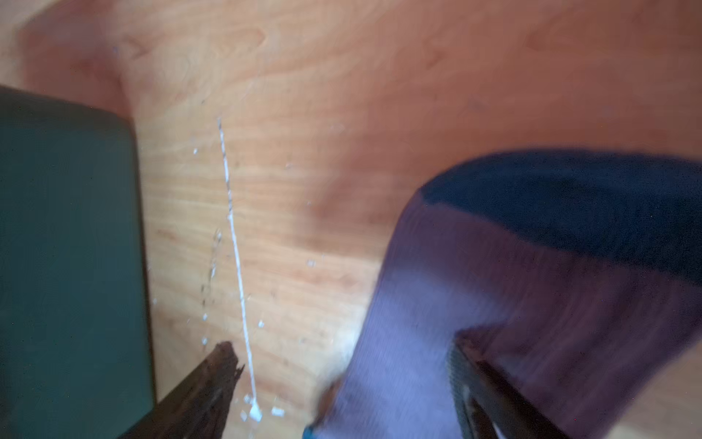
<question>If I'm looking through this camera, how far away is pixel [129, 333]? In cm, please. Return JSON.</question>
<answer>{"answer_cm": 19.5}</answer>
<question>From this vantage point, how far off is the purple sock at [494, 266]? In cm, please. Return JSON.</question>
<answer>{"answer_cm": 8.8}</answer>
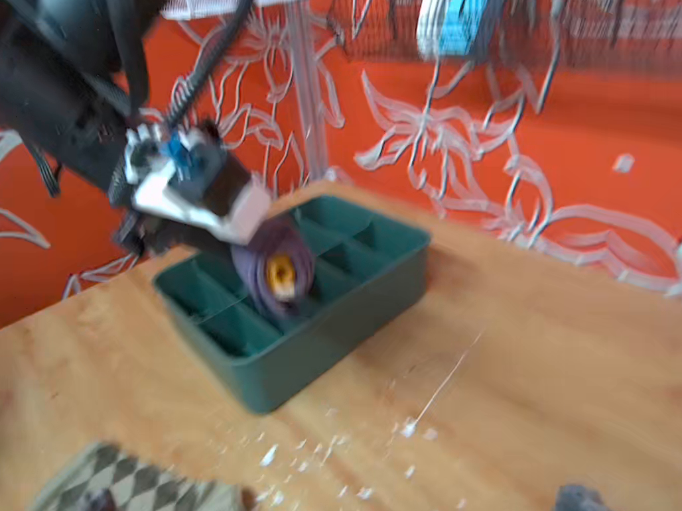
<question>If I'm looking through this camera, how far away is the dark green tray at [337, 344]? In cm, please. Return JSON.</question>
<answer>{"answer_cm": 50.3}</answer>
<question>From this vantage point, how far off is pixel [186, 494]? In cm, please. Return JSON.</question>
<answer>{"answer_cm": 39.1}</answer>
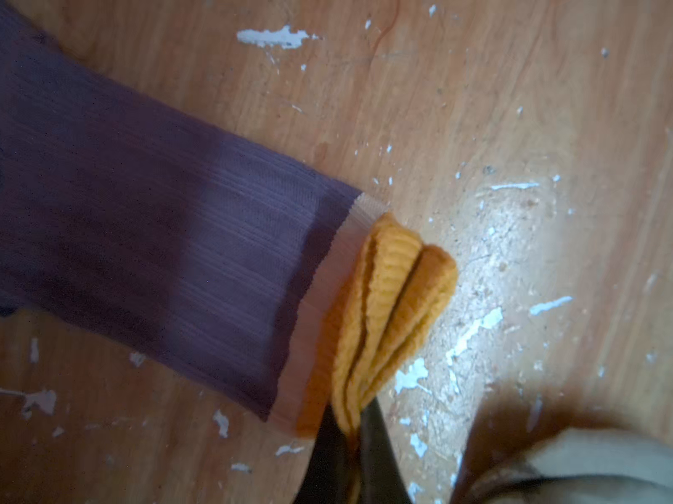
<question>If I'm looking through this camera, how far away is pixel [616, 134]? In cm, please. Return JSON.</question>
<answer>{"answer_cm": 11.4}</answer>
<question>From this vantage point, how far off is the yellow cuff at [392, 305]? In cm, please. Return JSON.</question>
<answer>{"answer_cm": 8.0}</answer>
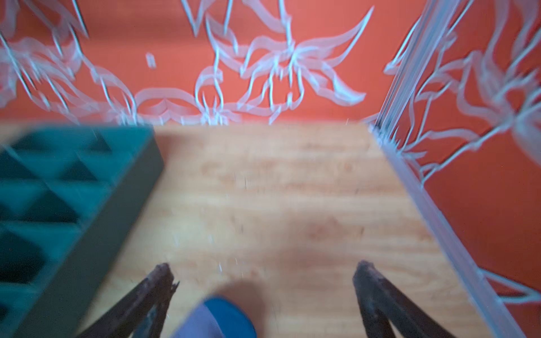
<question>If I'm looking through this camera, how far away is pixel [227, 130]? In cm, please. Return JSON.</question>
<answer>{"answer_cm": 46.7}</answer>
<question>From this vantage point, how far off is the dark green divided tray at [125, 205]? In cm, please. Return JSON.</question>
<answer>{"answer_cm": 27.1}</answer>
